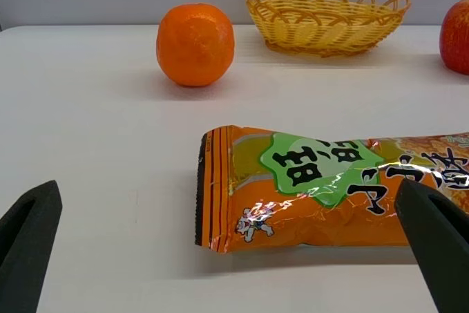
Let's figure out how wide the orange @ (195, 43) is. Report lengths in m.
0.074
So how far away from us is the orange @ (195, 43) in this picture? Report lengths in m.
0.404
